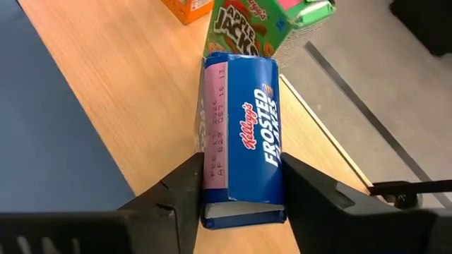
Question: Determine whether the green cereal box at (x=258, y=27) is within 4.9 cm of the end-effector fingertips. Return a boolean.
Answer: false

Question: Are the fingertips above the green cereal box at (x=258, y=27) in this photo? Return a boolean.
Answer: false

